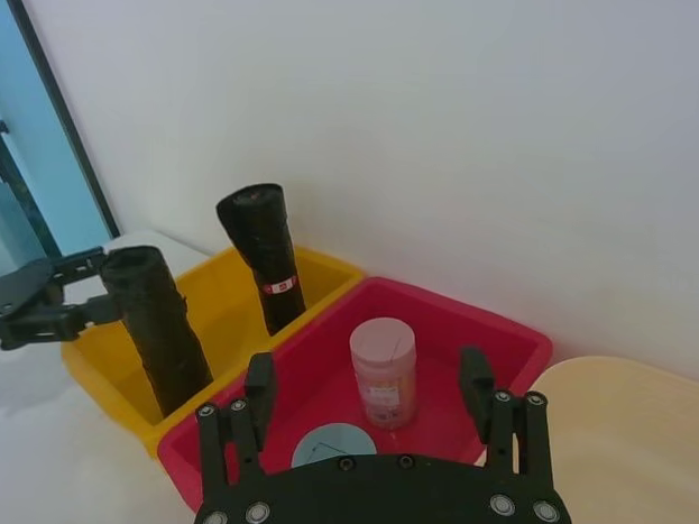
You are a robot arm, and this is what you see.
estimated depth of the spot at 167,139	57.4 cm
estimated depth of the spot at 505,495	9.9 cm
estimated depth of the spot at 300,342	35.9 cm
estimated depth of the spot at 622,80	23.5 cm
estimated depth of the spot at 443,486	10.2 cm
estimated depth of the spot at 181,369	35.1 cm
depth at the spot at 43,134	101.5 cm
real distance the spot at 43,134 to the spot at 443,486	122.2 cm
